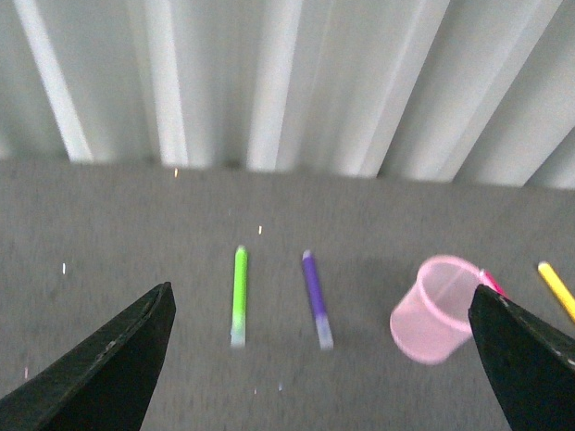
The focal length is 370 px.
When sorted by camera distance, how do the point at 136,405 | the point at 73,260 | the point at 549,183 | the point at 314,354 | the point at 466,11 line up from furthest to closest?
the point at 549,183 → the point at 466,11 → the point at 73,260 → the point at 314,354 → the point at 136,405

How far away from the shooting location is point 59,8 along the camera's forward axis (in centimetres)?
43.6

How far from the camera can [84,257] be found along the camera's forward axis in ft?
1.525

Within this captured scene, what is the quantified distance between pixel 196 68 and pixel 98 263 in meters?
0.287

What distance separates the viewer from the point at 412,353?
43.0cm

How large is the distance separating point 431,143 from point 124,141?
0.524 meters

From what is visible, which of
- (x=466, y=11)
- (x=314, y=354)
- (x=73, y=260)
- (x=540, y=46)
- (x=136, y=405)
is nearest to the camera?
(x=136, y=405)

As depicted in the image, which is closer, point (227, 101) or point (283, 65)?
point (283, 65)

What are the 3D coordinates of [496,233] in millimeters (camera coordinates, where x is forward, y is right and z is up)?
(618, 351, -30)

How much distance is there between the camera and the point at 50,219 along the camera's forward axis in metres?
0.498

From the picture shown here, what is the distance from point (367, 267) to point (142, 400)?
0.465 meters

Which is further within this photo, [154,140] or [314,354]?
[154,140]

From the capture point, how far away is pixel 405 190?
662mm

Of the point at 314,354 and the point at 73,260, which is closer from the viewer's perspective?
the point at 314,354

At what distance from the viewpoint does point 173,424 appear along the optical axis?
1.136ft

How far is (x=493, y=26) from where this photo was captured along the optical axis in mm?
495

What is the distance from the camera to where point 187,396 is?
367 mm

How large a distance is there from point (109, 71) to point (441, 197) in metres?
0.575

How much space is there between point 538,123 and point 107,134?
71.7 cm

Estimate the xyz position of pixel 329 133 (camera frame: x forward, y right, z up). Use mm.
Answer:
(654, 73, 143)

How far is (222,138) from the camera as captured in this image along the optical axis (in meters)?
0.624

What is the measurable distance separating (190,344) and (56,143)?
43.3 cm

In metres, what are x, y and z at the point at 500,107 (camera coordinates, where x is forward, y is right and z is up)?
(0.633, 0.365, 0.186)
